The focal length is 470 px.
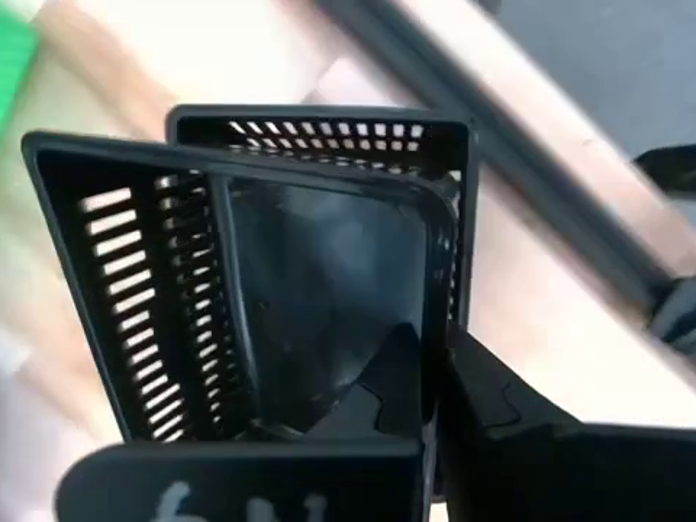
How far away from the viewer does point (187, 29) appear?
0.223 metres

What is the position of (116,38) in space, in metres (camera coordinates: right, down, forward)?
(-0.110, -0.106, 0.226)

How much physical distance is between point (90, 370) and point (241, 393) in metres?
0.132

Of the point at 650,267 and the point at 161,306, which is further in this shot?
the point at 650,267

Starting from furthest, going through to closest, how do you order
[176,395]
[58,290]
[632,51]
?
[632,51], [58,290], [176,395]

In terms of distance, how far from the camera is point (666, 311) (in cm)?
21.3

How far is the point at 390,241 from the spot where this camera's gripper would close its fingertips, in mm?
35

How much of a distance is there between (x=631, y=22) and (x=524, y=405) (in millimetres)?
1074

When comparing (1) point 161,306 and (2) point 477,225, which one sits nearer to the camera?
(1) point 161,306

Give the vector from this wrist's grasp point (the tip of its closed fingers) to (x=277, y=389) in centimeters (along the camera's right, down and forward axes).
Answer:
(-4.0, 2.7, 6.0)

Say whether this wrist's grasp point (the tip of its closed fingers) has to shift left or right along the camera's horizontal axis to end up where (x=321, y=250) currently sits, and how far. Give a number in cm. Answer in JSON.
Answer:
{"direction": "left", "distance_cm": 2.2}

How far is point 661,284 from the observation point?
0.708ft

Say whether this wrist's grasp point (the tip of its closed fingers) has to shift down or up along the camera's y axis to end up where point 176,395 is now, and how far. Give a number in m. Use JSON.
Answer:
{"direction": "down", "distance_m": 0.025}

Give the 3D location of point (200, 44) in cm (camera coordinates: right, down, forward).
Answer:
(-7.0, -10.3, 22.4)

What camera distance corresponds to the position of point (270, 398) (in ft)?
0.565

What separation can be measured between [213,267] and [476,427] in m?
0.115

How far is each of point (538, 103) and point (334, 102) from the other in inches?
3.79

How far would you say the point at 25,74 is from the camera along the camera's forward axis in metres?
0.228

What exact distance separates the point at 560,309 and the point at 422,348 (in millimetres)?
174

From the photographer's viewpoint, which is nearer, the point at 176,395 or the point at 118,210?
the point at 118,210

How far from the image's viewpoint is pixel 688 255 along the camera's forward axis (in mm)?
220

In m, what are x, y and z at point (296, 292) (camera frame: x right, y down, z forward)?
(-0.016, 0.010, 0.151)

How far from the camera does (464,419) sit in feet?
0.214

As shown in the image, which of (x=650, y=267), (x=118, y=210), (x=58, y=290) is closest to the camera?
(x=118, y=210)

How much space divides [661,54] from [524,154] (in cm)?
92.3

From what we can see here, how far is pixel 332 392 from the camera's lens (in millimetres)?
160

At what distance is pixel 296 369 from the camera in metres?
0.163
